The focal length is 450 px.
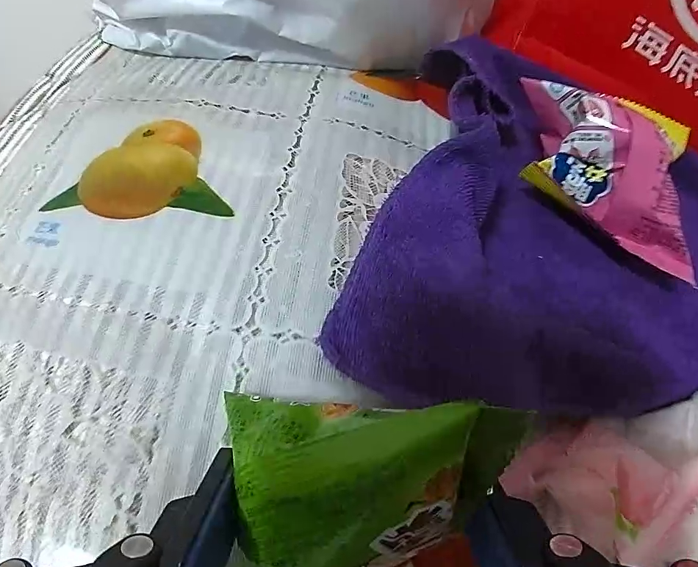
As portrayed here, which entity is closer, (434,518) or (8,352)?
(434,518)

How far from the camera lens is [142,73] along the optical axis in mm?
227

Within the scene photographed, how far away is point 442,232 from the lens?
14.1 cm

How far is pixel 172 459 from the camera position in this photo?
0.397ft

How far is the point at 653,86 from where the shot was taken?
0.767 ft

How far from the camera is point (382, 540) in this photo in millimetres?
87

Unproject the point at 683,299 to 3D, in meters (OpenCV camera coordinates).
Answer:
(0.188, 0.002, 0.203)

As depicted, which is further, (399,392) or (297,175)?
(297,175)

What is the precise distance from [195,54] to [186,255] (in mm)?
158

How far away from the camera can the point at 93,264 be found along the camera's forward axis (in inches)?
6.01

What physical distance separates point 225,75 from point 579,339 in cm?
22.4

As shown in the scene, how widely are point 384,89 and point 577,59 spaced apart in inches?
5.15

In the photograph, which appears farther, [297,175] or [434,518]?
[297,175]

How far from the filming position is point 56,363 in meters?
0.13

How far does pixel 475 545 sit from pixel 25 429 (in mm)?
139

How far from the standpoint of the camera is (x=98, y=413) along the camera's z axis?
124 mm

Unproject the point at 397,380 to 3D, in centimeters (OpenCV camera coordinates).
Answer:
(1.5, 2.9, 13.4)

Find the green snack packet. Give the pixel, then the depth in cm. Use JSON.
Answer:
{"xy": [351, 495], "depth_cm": 8.2}
